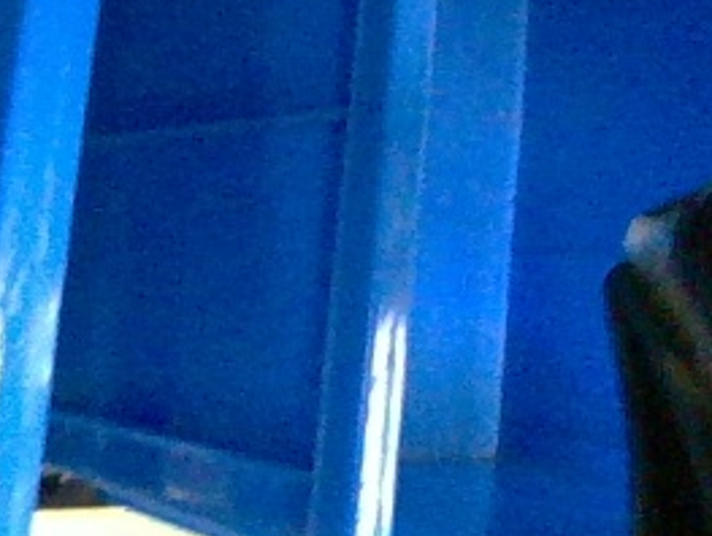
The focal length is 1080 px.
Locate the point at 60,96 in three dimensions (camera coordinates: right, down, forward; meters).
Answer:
(-0.057, -0.033, 0.204)

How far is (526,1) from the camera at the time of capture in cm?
64.4

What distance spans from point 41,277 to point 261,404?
0.12 m

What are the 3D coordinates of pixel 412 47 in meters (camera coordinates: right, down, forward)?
(0.014, -0.058, 0.285)

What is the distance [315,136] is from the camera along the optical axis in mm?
305

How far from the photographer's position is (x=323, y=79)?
30.6 centimetres

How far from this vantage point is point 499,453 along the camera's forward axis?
0.60 m

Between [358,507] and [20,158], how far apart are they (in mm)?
127

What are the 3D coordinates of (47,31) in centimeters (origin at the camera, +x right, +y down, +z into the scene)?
(-6.0, -4.6, 20.1)

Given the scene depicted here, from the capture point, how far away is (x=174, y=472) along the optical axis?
0.33 m

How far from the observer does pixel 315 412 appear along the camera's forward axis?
11.59 inches

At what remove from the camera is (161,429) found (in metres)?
0.34

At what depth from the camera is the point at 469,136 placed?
1.952 feet

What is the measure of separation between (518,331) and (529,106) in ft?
0.42

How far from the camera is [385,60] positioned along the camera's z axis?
0.924 feet

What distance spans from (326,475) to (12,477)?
3.85 inches
